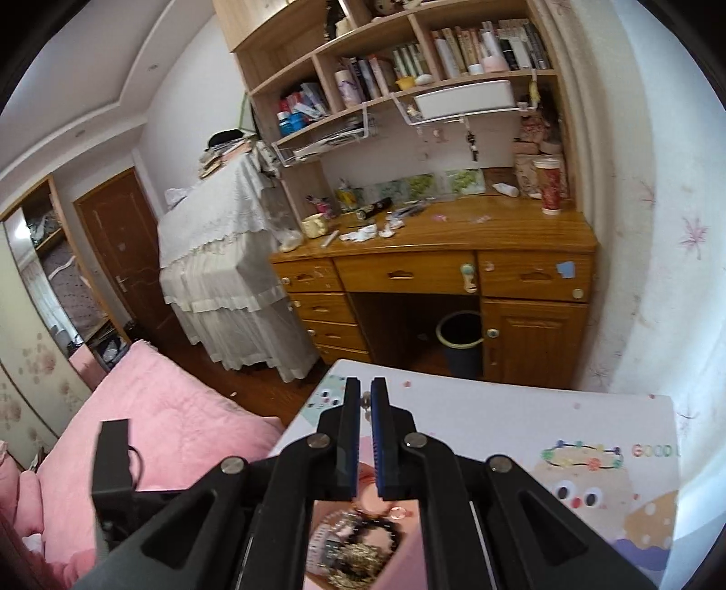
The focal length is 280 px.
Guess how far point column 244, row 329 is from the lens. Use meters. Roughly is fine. Looks like 1.48m.
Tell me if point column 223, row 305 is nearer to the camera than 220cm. Yep.
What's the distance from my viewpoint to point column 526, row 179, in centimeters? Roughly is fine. That's 80cm.
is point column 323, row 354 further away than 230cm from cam Nope.
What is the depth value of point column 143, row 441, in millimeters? Point column 143, row 441 sits about 696mm away.
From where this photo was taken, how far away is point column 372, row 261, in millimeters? Point column 372, row 261 sits about 883mm away.
